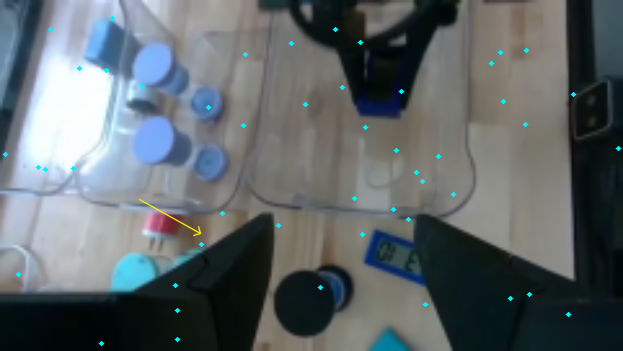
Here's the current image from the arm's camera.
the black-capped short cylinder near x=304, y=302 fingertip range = 13.9 cm
